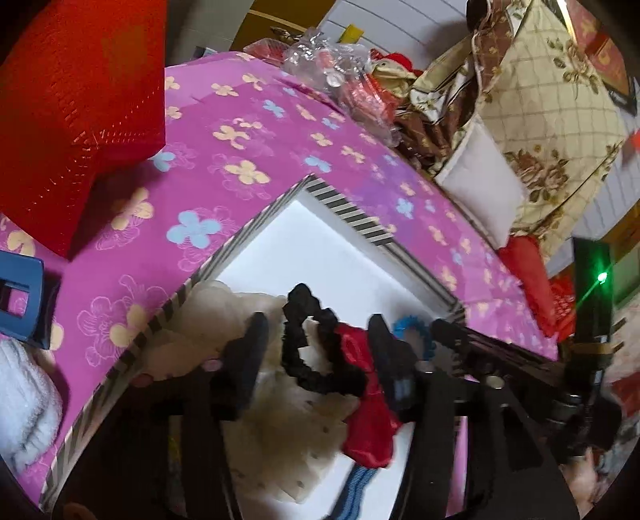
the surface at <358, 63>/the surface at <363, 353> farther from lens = The surface at <358, 63>
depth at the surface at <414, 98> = 620 mm
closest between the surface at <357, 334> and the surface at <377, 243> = The surface at <357, 334>
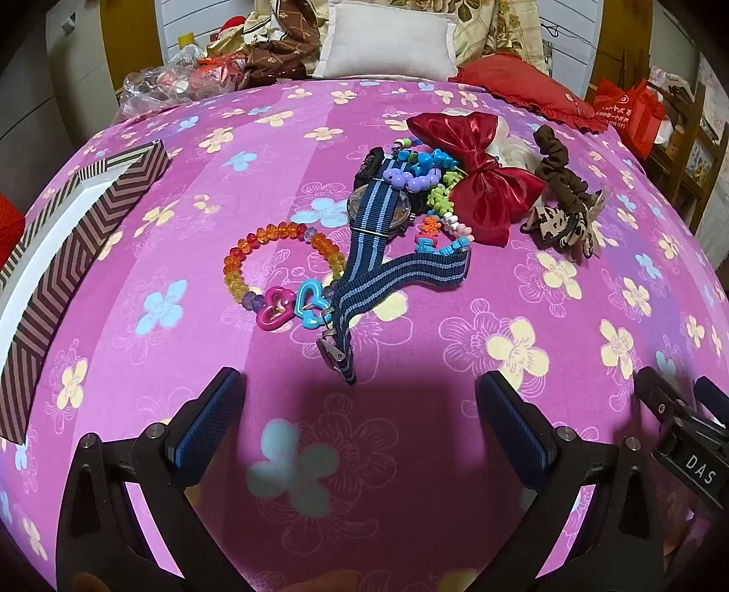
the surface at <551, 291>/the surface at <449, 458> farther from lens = The surface at <551, 291>
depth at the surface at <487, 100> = 403 mm
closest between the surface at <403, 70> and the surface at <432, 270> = The surface at <432, 270>
